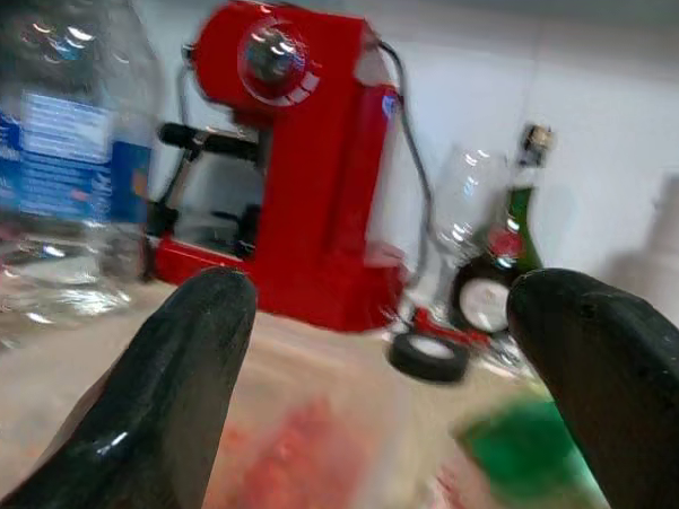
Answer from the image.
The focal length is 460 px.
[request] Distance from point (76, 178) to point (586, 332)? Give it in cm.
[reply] 19.6 cm.
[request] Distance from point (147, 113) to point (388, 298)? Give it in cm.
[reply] 31.8 cm.
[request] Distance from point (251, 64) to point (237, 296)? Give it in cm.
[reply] 38.2 cm.
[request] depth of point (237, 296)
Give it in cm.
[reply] 9.0 cm.
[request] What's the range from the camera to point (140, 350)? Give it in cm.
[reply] 6.5 cm.
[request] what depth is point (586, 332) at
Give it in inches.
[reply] 2.9 in.
